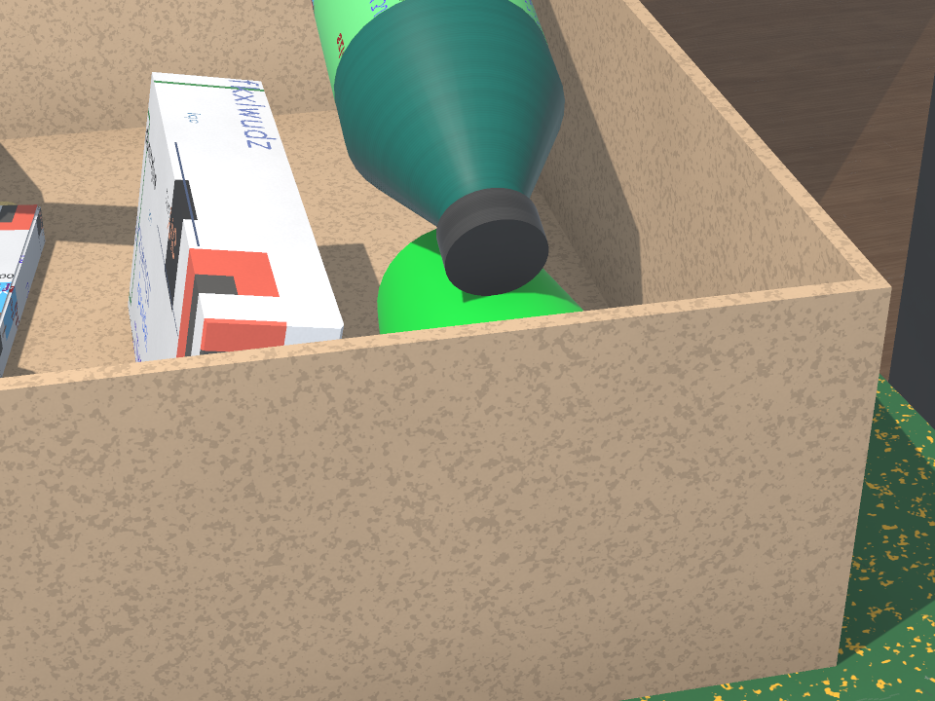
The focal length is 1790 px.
| the bottle at (x=451, y=122) to the spot at pixel (x=470, y=298) straight line (m) | 0.051 |
| farthest of the bottle at (x=451, y=122) and the spot at pixel (x=773, y=145) | spot at pixel (x=773, y=145) |
| real distance the spot at pixel (x=770, y=199) to the spot at pixel (x=720, y=640) (m) | 0.120 |
| estimated 3D distance, the spot at pixel (x=773, y=145) to the spot at pixel (x=641, y=129) (m) | 1.923 |
| front-most of the spot at pixel (x=720, y=640), the spot at pixel (x=633, y=178) | spot at pixel (x=720, y=640) |
| distance camera to the spot at pixel (x=770, y=199) (m) | 0.488 |
